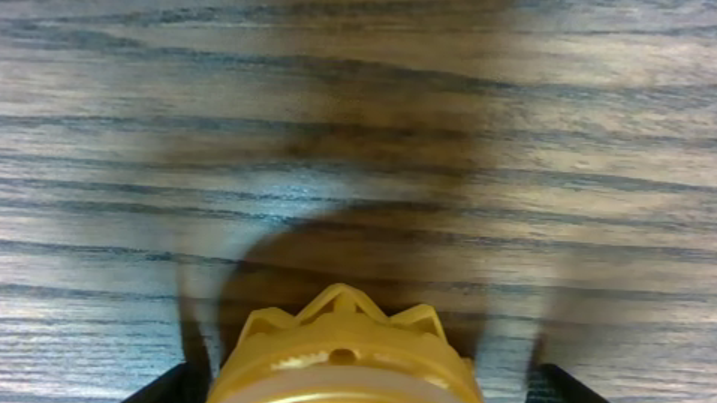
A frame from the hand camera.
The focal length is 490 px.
In the real scene, the small yellow wheel-shaped toy near 340,394 and the point at 267,6 are separated by 54 millimetres, point to point.
From the viewpoint of this photo, the point at 597,152 is 76 millimetres away.
The vector from the point at 410,354 to the point at 597,152 has a length of 43 millimetres.
The point at 671,228 and the point at 560,51 are 38 millimetres apart.
The distance between the lens and the small yellow wheel-shaped toy near 340,394 is 67 millimetres.
In the real scene, the point at 407,337 and the point at 580,30 are separated by 52 millimetres, point to point.
By my estimate, the point at 671,228 is 82 millimetres from the camera.
The estimated depth of the point at 407,337 from the camera is 78 millimetres.
